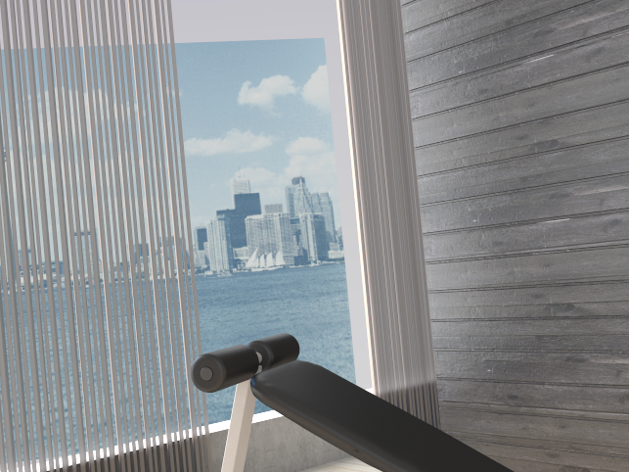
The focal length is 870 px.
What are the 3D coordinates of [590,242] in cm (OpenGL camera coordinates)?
(101, -2, -313)

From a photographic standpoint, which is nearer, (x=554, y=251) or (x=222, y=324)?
(x=554, y=251)

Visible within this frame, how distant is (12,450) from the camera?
307cm

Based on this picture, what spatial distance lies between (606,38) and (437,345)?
4.78 feet

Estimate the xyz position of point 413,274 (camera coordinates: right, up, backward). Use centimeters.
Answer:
(50, -20, -438)

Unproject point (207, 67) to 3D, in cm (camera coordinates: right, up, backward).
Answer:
(-399, 634, -3300)

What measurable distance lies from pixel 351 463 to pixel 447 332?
0.79 metres

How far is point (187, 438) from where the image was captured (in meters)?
3.49

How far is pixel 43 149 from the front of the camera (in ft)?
105

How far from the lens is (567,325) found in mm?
3217

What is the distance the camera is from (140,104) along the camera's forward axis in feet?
11.5

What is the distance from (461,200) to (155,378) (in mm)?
1436

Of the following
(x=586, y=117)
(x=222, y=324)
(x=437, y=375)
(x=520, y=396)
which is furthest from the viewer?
(x=222, y=324)

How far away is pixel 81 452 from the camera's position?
10.6 feet

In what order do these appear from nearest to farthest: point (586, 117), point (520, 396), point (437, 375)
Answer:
point (586, 117)
point (520, 396)
point (437, 375)

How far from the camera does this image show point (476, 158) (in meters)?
3.53

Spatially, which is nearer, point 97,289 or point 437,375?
point 97,289

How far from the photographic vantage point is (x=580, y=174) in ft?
10.3

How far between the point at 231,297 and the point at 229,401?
3.86 meters

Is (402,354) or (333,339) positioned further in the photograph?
(333,339)

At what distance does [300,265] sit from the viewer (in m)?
33.2

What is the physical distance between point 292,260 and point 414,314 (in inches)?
1135

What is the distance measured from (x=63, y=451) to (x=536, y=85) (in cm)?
222
